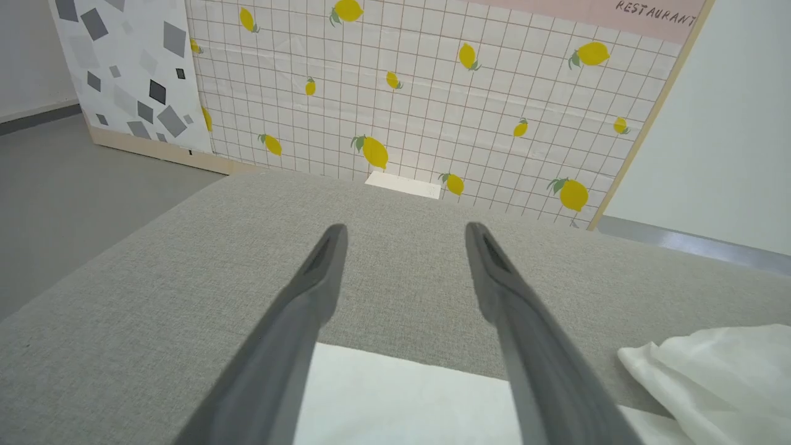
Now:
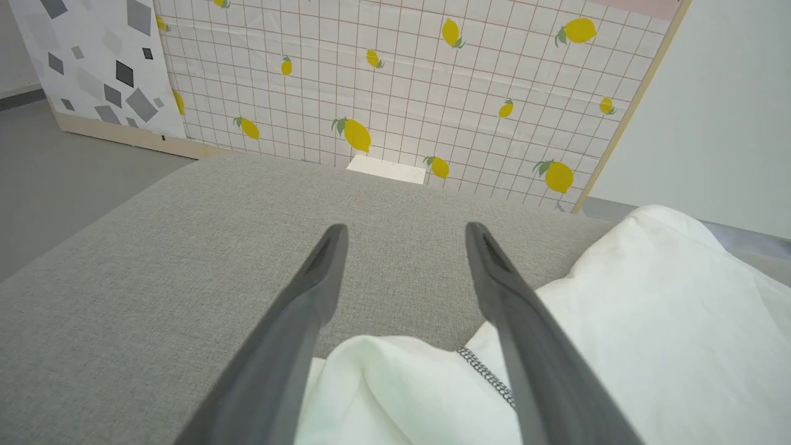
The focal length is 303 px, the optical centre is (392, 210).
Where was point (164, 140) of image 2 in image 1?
[191, 155]
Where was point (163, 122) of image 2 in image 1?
[191, 138]
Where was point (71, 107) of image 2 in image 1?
[105, 122]
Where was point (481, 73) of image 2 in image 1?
[496, 94]
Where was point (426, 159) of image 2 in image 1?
[441, 176]
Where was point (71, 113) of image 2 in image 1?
[105, 127]
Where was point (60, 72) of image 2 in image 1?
[98, 89]
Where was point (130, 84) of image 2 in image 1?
[162, 101]
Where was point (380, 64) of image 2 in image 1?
[399, 85]
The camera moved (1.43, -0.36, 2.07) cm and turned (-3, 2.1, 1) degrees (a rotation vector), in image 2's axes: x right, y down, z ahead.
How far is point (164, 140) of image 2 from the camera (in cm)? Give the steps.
Same point in image 1: (191, 155)
Lens distortion: small
With the camera's turn undone = (191, 155) rotated by (3, -2.1, -1) degrees = (171, 141)
Shift in x = 171 - 164 = 7 px, too small to triangulate
Depth by eye ≈ 102.5 cm
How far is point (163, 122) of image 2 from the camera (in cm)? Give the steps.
Same point in image 1: (191, 138)
Lens distortion: small
With the camera's turn undone = (191, 138) rotated by (3, -2.1, -1) degrees = (170, 123)
Shift in x = 170 - 163 = 7 px, too small to triangulate
Depth by eye ≈ 98.3 cm
